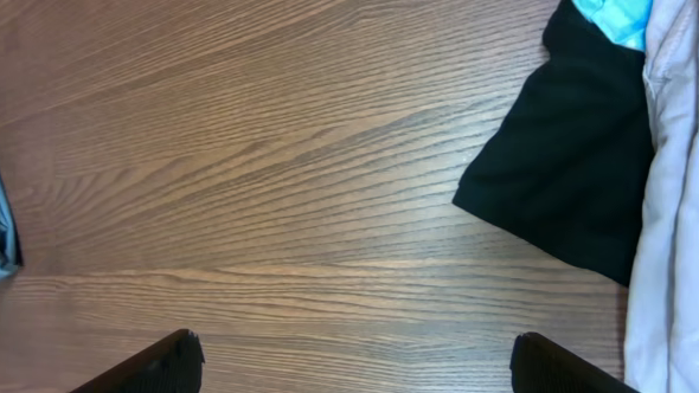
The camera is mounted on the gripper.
* **the black garment at x=552, y=184 lateral side:** Right
* **tool tip to the black garment at x=552, y=184 along axis:** 0.177 m
